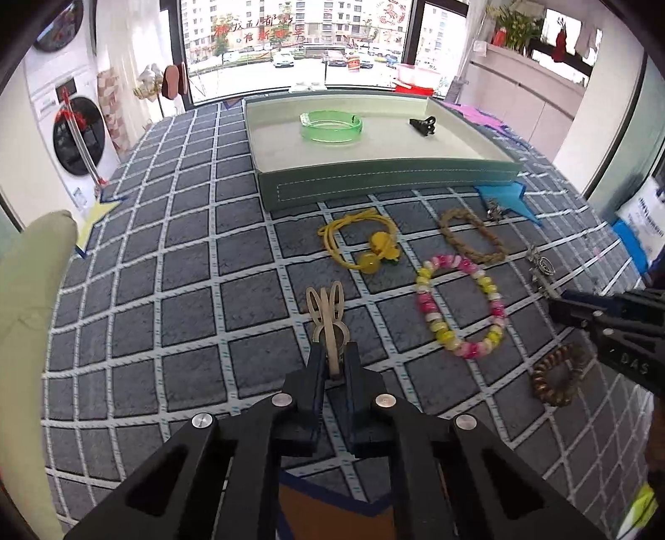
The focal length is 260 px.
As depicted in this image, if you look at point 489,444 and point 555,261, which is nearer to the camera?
point 489,444

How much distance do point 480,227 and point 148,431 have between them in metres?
0.276

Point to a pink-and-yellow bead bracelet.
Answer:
(460, 307)

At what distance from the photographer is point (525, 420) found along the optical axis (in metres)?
0.103

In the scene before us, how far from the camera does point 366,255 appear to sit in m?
0.155

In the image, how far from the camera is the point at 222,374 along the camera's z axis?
118 millimetres

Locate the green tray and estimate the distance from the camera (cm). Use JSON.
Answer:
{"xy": [387, 186], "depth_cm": 20.5}

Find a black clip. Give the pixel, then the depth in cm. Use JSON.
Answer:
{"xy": [424, 125], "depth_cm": 28.8}

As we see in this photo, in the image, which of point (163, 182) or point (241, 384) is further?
point (163, 182)

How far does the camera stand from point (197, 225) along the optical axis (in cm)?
18.1

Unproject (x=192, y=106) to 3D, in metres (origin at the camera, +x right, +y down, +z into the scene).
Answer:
(-1.074, -1.283, 1.486)

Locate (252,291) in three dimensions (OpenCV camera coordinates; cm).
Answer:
(-4.8, 1.3, 14.9)

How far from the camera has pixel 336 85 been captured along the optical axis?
5.455ft

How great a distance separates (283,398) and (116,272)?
17.9 cm

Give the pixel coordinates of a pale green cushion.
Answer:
[23,333]

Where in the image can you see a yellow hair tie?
(366, 245)

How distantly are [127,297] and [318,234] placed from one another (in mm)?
146

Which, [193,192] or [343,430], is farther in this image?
[193,192]

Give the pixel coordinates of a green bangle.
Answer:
[331, 128]

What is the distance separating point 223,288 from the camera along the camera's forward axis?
0.149 m

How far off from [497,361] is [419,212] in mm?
129

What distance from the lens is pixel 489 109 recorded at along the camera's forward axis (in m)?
1.417

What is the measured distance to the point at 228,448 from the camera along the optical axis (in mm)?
57
